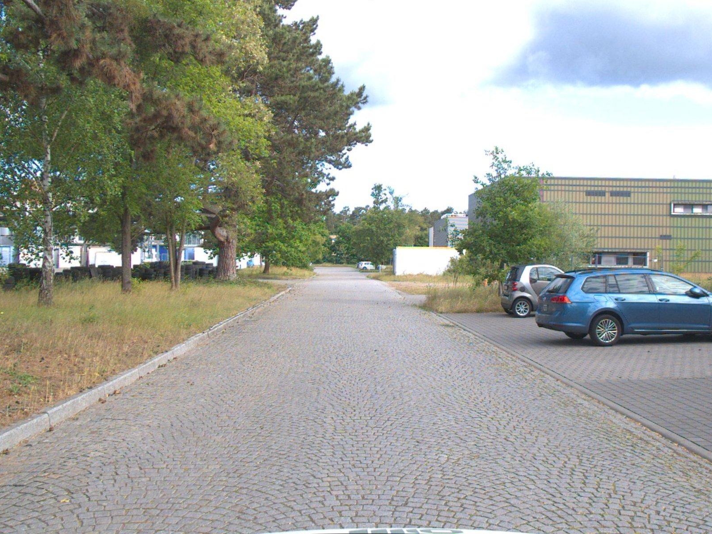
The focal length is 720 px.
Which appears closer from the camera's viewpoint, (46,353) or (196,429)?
(196,429)

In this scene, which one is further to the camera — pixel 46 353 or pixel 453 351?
pixel 453 351

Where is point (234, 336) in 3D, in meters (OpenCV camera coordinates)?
(-2.62, 1.42, 15.51)

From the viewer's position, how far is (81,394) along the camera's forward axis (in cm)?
793

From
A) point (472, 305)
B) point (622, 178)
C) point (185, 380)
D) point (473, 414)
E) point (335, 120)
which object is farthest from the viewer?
point (622, 178)

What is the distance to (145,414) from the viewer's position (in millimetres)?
7400

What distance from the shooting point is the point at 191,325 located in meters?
14.8

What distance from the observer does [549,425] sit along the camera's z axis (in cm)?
718

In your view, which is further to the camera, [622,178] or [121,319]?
[622,178]

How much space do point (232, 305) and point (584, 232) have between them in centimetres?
4981

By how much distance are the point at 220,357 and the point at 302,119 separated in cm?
1903

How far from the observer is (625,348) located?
44.5 feet

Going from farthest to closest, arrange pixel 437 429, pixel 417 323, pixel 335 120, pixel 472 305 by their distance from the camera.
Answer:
pixel 335 120 → pixel 472 305 → pixel 417 323 → pixel 437 429

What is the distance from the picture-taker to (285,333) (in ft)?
51.9

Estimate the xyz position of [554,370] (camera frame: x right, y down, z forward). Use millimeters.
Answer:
(3114, 1553, 11224)

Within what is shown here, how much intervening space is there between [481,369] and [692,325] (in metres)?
6.21

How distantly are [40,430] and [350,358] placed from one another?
18.1ft

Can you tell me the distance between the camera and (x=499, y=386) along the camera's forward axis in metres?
9.40

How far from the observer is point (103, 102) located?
1758 cm

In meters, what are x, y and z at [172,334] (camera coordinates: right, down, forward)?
(-3.30, 1.17, 13.05)

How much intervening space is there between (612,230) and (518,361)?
70.3 metres

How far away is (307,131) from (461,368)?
2065cm

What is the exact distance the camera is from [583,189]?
7757 cm
